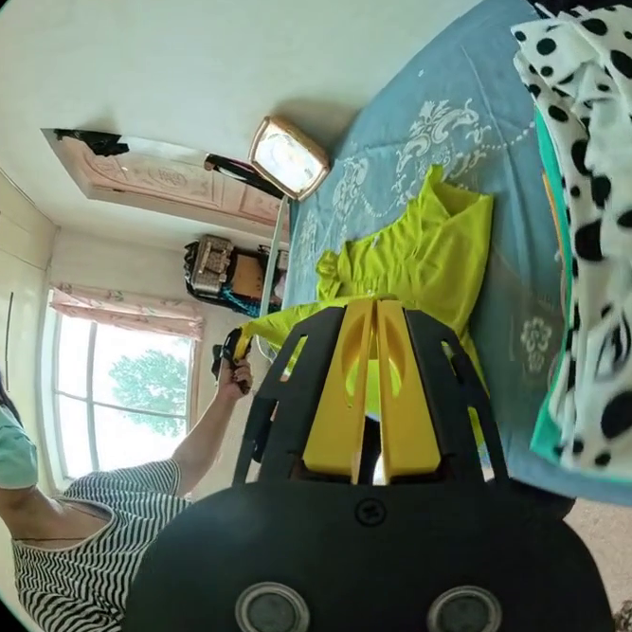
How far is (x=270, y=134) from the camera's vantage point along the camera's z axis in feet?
3.519

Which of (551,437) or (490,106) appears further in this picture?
(490,106)

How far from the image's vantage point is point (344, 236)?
85.5 cm

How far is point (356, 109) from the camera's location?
35.31 inches

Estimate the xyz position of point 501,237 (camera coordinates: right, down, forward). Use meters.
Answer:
(0.264, -0.115, 0.310)

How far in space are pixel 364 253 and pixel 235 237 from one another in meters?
2.324

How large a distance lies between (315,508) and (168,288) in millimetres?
3774

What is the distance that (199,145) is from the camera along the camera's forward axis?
4.221 feet

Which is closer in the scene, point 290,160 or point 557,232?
point 557,232

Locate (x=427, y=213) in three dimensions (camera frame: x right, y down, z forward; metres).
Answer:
(0.193, -0.183, 0.421)

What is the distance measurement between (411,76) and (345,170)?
0.430 m

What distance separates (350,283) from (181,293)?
3.203m

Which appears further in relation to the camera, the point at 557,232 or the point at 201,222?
the point at 201,222

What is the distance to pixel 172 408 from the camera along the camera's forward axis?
11.261 feet

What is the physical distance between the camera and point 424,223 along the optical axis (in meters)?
0.432

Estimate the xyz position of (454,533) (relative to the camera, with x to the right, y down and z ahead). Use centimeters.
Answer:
(2.5, 4.4, 3.7)

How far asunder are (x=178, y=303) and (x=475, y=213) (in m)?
3.552

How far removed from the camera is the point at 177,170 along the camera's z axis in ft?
5.513

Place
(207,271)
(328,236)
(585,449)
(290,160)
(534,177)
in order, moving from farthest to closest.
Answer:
(207,271) → (290,160) → (328,236) → (534,177) → (585,449)

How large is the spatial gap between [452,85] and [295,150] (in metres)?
0.836

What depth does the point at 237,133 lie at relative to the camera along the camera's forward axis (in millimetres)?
1163

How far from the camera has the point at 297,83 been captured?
0.815 metres

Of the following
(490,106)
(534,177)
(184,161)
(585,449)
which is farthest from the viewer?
(184,161)
